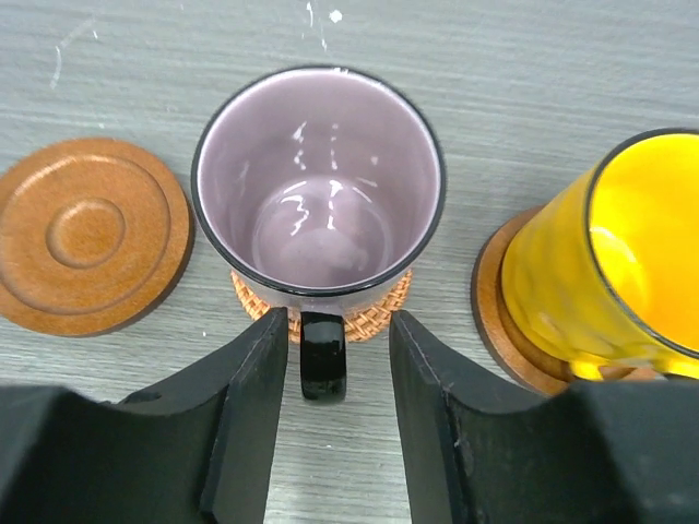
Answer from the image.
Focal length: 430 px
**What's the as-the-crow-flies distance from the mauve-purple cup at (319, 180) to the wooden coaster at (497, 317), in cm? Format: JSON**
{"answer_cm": 11.5}

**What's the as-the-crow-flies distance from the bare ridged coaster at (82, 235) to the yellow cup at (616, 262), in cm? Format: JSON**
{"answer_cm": 28.1}

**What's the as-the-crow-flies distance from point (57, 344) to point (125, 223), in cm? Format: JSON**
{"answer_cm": 7.0}

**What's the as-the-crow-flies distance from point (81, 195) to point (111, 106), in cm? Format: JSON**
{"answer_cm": 6.4}

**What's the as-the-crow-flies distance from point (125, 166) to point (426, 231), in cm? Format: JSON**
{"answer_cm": 17.8}

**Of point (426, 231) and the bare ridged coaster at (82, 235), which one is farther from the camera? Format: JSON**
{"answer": "bare ridged coaster at (82, 235)"}

